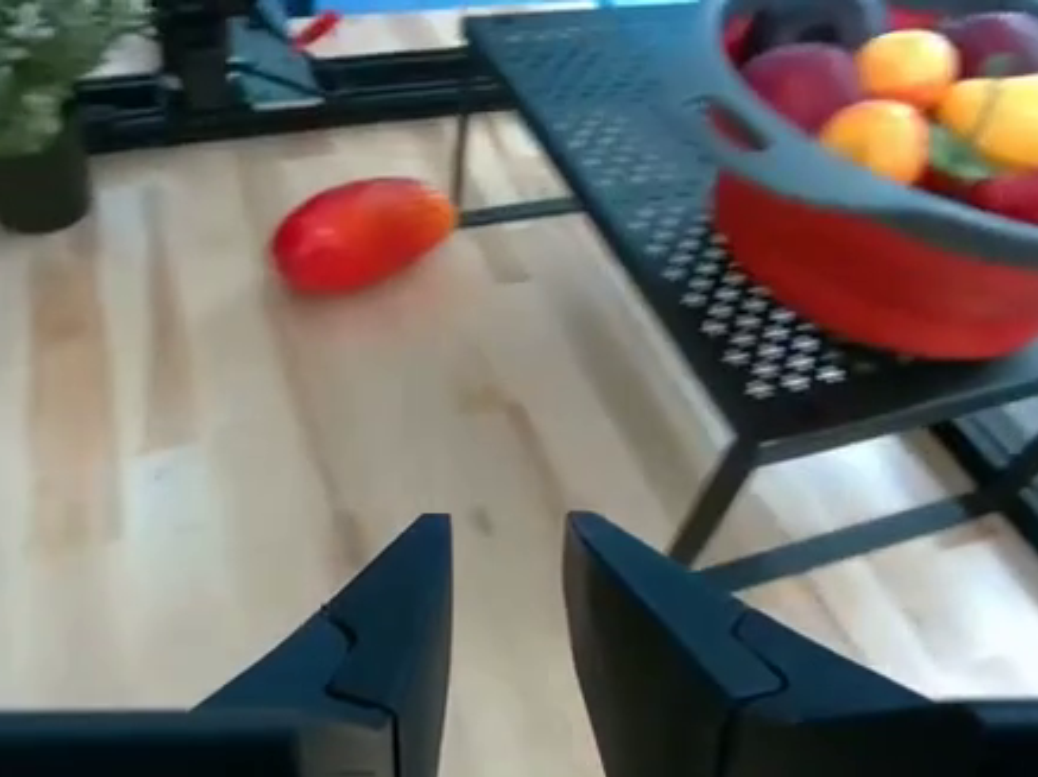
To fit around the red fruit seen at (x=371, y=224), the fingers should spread 0.060 meters.
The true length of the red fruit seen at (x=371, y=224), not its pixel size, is 0.114 meters.
